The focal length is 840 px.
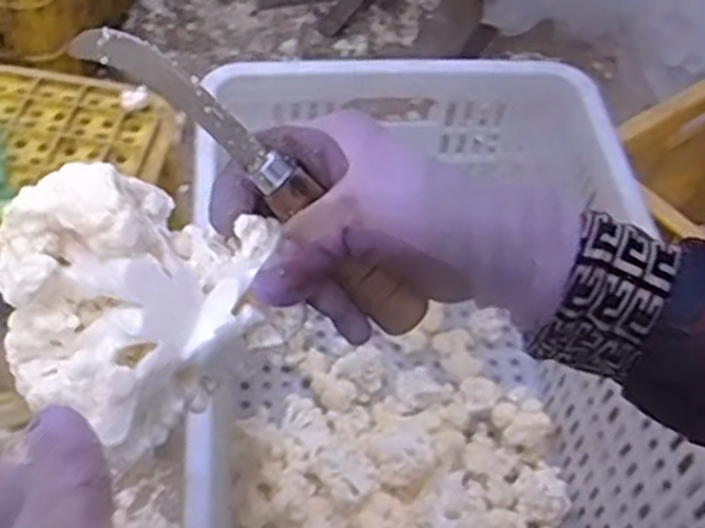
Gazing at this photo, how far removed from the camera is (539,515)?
2.617 feet

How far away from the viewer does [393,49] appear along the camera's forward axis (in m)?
1.326

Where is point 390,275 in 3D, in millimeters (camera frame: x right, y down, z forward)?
(16, 5, 351)

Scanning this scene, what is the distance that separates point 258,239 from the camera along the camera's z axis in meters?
0.355

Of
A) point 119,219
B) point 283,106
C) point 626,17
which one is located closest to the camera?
point 119,219

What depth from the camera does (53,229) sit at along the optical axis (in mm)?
308

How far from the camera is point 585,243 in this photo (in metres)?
0.330

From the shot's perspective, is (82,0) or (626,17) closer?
(82,0)

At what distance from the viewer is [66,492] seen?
22.8 cm

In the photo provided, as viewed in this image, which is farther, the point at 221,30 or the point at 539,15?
the point at 221,30

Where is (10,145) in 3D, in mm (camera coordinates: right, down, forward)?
(-286, -100, 686)

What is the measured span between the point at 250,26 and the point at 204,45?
0.087 meters

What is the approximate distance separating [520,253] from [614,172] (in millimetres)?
427

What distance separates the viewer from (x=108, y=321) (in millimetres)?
317

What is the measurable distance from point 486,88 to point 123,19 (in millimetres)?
760

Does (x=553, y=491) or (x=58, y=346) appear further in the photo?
(x=553, y=491)

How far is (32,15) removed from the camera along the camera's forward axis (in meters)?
1.016

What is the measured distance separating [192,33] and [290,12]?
0.562ft

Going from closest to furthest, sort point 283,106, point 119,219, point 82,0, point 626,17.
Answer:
point 119,219, point 283,106, point 82,0, point 626,17

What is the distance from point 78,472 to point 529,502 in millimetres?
644

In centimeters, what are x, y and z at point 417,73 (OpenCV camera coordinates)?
(6.0, -17.7, 78.2)

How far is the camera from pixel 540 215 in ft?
1.083

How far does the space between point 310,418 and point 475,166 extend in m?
0.311
